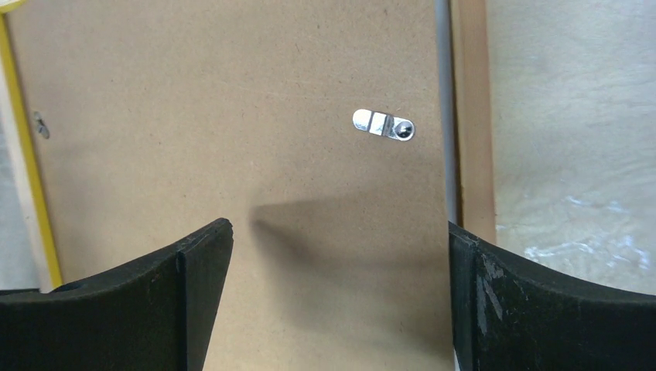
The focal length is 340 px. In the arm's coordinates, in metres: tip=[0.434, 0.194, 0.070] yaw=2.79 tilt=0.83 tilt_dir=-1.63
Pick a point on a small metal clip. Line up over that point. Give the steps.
Small metal clip: at (390, 127)
Where the gripper would land: (330, 225)
Error right in the image ≈ 0.029 m
Error up in the image ≈ 0.041 m
Image right, in the arm's axes = (cos(yaw), sin(yaw)) = (cos(2.79), sin(2.79)) = (-0.939, 0.344)
Image up, in the arm's axes = (-sin(yaw), cos(yaw)) = (-0.344, -0.939)
Move = error right × image right + error up × image up = 0.029 × (-0.939, 0.344) + 0.041 × (-0.344, -0.939) = (-0.041, -0.029) m
New position = tip + move = (0.434, 0.194) + (-0.041, -0.029) = (0.393, 0.165) m
Length of the move = √((-0.041)² + (-0.029)²) = 0.050 m
Lined up before moving (within 0.02 m)? 0.050 ≥ 0.02, so no
